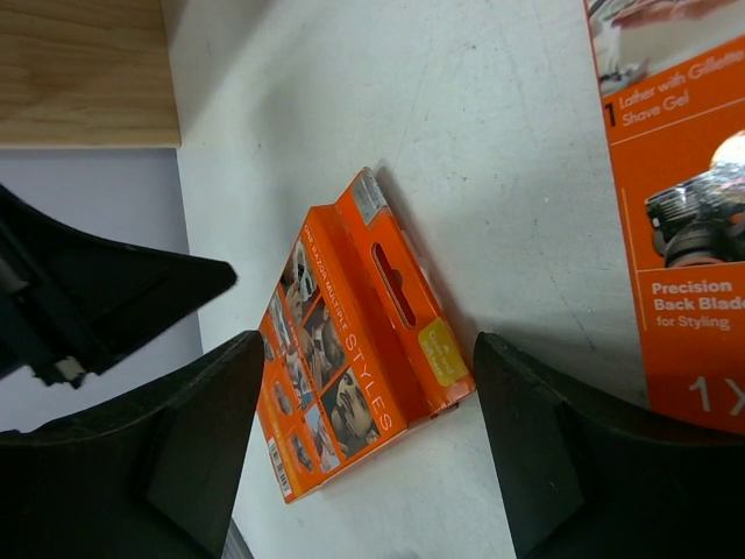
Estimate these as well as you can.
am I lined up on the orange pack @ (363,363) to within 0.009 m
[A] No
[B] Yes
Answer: A
